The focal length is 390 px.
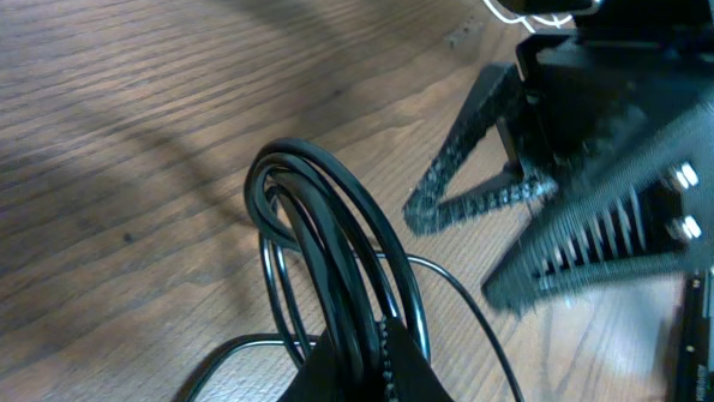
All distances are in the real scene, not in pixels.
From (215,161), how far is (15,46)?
0.321 feet

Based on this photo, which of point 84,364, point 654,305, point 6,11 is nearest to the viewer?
point 84,364

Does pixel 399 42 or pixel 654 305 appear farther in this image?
pixel 654 305

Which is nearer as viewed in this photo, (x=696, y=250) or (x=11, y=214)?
(x=696, y=250)

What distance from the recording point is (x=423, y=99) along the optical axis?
1.061 ft

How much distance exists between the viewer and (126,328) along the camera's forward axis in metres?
0.167

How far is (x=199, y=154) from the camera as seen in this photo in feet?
0.683

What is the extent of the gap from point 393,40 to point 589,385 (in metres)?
0.337

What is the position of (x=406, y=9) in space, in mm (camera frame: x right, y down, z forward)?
(45, -175, 352)

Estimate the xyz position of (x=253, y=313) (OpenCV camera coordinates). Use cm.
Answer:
(-5.2, 5.7, 19.7)

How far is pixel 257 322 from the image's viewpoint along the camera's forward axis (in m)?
0.197

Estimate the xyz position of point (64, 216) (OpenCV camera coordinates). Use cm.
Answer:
(-12.5, 0.7, 16.8)

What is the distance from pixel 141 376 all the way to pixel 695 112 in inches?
8.43

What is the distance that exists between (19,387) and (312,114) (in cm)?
19.2

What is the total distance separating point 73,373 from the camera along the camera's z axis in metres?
0.154

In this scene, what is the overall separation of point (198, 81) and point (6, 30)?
0.081 m

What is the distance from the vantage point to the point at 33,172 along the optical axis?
0.167 metres

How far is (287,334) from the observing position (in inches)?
7.82

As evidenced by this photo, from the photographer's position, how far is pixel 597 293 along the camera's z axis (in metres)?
0.375

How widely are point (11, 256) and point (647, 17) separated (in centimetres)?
26.1

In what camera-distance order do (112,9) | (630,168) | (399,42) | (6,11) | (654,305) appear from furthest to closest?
(654,305) → (399,42) → (112,9) → (6,11) → (630,168)

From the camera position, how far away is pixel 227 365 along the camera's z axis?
18.3cm
